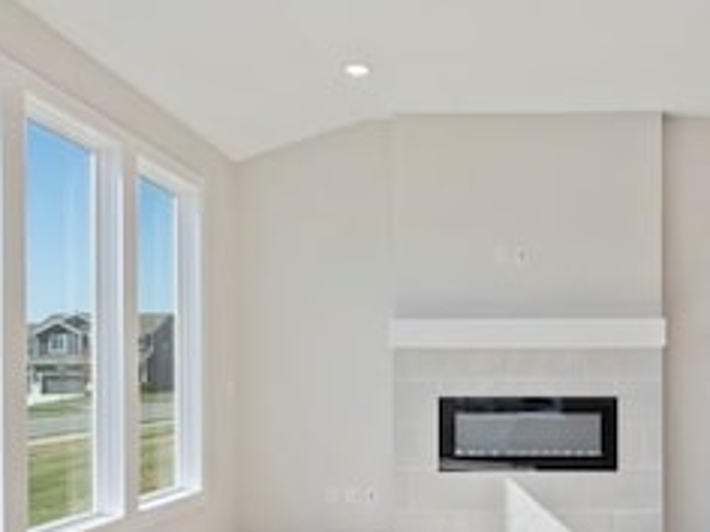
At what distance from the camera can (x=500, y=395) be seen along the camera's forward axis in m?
5.48

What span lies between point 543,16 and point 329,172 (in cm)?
242

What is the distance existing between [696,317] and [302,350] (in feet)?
9.18

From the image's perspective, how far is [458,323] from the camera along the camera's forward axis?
18.1 feet

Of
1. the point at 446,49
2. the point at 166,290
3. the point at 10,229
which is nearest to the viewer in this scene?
the point at 10,229

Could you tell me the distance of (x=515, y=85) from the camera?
17.1ft

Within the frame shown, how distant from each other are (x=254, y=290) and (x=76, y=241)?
5.79 feet

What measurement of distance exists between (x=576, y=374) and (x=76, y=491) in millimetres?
2986

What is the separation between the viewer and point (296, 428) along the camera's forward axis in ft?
20.0

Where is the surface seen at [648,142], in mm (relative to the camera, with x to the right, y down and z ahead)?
(2001, -840, 5529)

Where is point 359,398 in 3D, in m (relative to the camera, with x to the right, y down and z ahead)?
(0.06, 0.95, 6.01)

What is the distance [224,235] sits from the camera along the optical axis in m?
6.18

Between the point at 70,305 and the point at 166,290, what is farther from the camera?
the point at 166,290

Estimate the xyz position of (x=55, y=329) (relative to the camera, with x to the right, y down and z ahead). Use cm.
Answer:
(-137, 34, 443)

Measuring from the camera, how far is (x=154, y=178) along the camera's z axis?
5552 millimetres

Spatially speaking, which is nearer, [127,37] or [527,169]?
[127,37]

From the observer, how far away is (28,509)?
400 centimetres

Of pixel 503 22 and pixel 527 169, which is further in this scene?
pixel 527 169

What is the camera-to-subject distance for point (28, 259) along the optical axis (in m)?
4.16

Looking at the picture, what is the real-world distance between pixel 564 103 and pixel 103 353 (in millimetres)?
3148

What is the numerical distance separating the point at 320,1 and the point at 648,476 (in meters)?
3.45

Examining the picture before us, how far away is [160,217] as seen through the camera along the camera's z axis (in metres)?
5.68

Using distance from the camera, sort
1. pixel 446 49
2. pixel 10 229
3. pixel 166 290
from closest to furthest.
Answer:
1. pixel 10 229
2. pixel 446 49
3. pixel 166 290
